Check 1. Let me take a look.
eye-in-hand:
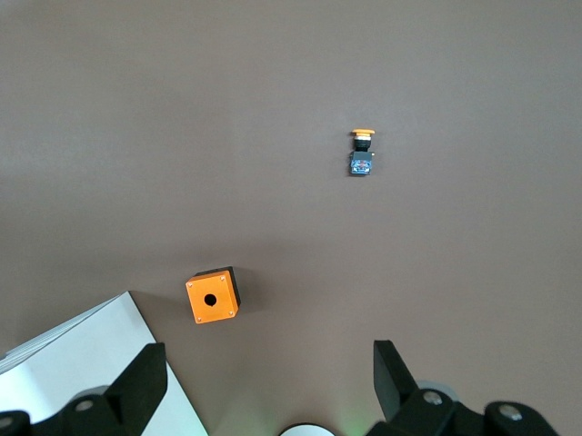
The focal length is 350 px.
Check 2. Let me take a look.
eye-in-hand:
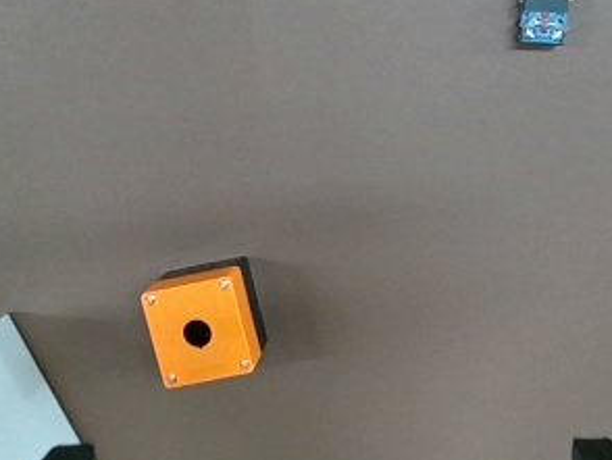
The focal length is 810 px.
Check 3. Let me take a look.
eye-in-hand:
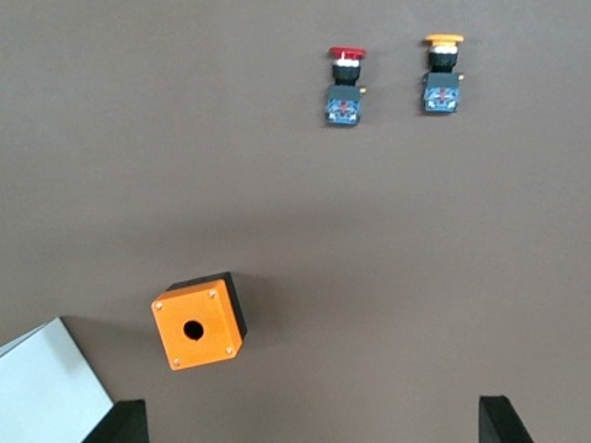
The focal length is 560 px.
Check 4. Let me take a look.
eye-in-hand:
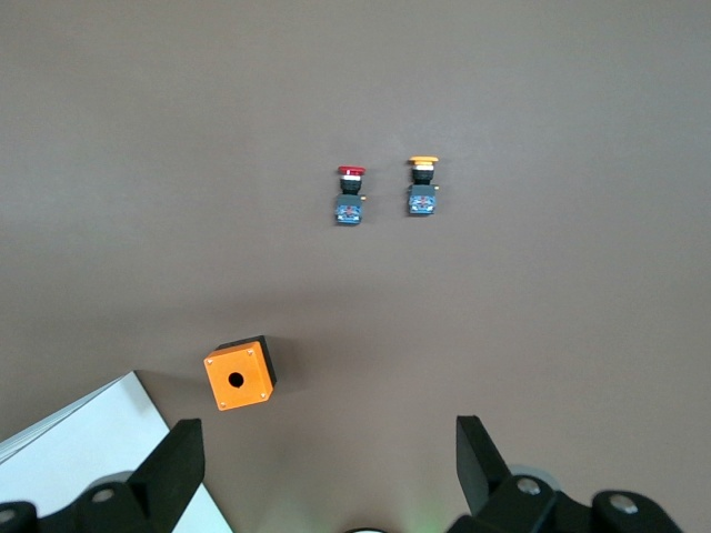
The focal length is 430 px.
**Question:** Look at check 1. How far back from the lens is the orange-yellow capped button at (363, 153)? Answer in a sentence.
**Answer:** That's 60.3cm.

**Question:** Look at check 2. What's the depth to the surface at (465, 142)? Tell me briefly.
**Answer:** Depth: 63.0cm.

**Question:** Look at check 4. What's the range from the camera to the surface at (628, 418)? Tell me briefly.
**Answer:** About 64.5cm from the camera.

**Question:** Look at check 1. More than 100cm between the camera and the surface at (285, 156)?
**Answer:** No

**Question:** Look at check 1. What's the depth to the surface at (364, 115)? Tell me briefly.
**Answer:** 62.1cm.

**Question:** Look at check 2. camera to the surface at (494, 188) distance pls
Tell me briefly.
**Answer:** 63.6cm, roughly.

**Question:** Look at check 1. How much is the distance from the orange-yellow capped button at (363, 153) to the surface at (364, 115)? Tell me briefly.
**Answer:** Somewhere around 7.2cm.

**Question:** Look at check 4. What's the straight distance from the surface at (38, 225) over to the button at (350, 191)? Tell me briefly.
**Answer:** approx 46.2cm

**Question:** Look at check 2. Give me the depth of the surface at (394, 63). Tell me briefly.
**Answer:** 62.4cm.

